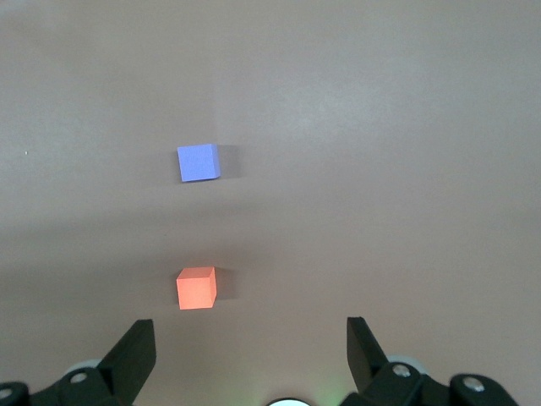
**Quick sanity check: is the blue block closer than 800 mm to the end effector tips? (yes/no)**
Yes.

